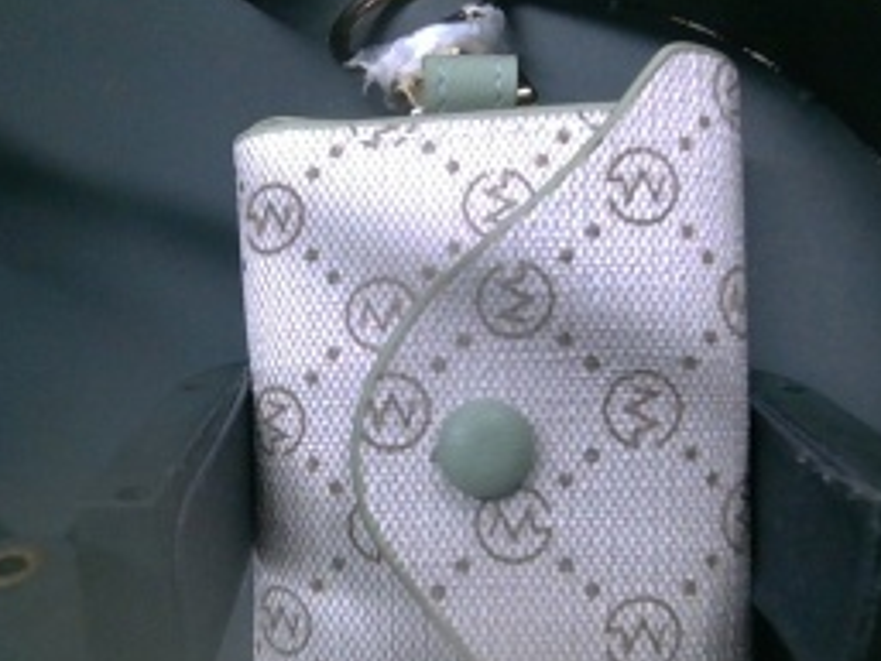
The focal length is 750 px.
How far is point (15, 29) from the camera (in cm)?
16.4
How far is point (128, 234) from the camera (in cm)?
14.7
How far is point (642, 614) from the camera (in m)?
0.081
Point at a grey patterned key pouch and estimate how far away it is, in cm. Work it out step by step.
Location: (491, 255)
Endpoints: (258, 425), (745, 411)
Size in pixels = √((745 - 258)² + (425 - 411)²) = 487 px
Actual size ≈ 5.5 cm
Distance from the camera = focal length · actual size / size in pixels = 750 · 5.5 / 487 = 8.5 cm
